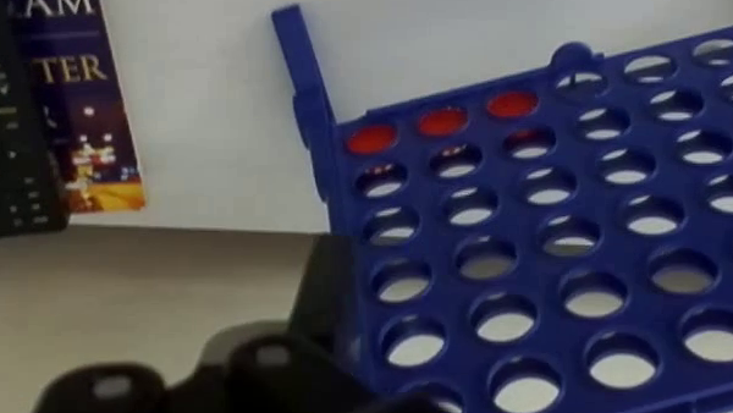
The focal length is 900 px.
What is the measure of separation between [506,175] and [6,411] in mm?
295

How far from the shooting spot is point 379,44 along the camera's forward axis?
0.471 meters

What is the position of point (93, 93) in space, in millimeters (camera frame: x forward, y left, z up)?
(442, 131, 55)

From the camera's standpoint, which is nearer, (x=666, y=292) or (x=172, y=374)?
(x=666, y=292)

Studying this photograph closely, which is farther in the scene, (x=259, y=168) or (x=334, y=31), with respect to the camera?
(x=259, y=168)

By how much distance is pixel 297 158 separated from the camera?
0.514m

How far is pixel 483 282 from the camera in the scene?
13.90 inches

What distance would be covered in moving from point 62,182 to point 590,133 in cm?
26.3

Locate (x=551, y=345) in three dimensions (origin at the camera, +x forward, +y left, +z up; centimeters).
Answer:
(32.3, -6.7, -5.0)

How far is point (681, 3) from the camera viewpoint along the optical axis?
475mm

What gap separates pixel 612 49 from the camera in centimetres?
49.0

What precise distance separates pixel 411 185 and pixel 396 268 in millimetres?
47

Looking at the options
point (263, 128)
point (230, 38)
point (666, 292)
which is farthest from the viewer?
point (263, 128)

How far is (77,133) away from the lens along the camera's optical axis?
0.453 metres

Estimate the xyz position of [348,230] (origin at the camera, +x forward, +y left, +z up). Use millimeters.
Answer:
(388, 7, -10)

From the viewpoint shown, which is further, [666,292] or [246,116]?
[246,116]

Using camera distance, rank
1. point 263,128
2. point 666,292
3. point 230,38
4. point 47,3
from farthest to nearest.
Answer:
point 263,128, point 230,38, point 47,3, point 666,292

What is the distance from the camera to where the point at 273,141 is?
0.505m

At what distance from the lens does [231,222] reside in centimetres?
54.0

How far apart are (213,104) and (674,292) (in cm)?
26.7

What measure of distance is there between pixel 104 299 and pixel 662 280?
1.108 feet

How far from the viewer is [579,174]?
0.384 metres

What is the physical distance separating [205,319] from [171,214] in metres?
0.068
